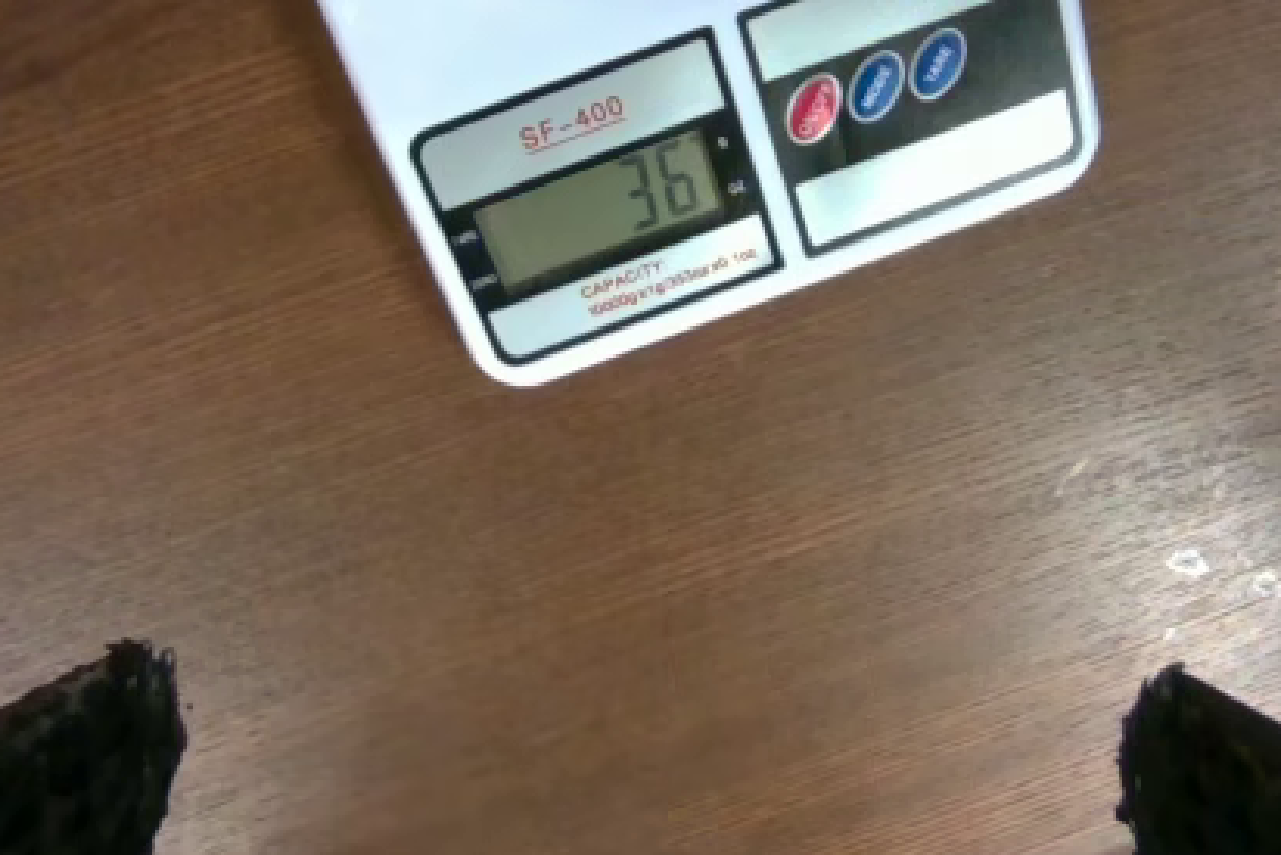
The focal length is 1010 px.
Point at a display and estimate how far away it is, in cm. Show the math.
Position in the image: (629, 200)
Edges: (492, 252), (710, 171)
Apparent size = sqrt((710 - 492)^2 + (252 - 171)^2) = 233 px
True size: about 5.1 cm
Distance = focal length * true size / apparent size = 1010 * 5.1 / 233 = 22.1 cm
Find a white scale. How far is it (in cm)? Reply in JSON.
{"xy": [707, 20], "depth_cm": 21.0}
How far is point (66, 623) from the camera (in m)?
0.251
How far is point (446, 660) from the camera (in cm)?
26.4
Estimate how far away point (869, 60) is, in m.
0.218
